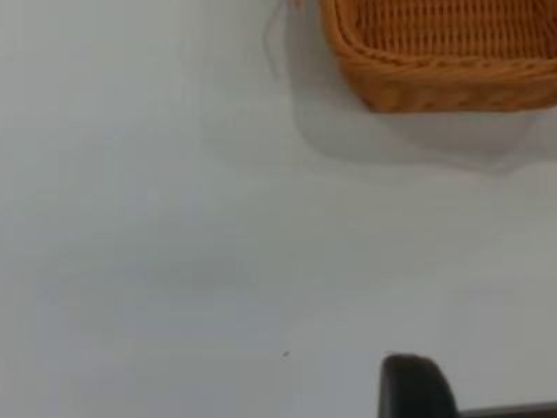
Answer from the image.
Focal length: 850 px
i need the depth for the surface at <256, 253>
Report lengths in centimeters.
50.0 centimeters.
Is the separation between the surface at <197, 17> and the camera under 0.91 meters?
Yep.
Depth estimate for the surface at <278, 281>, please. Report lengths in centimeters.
49.3 centimeters.
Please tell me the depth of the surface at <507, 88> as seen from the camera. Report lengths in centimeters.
47.6 centimeters.
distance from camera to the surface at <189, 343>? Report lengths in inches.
18.6 inches.
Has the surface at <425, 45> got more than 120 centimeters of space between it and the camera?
Nope.
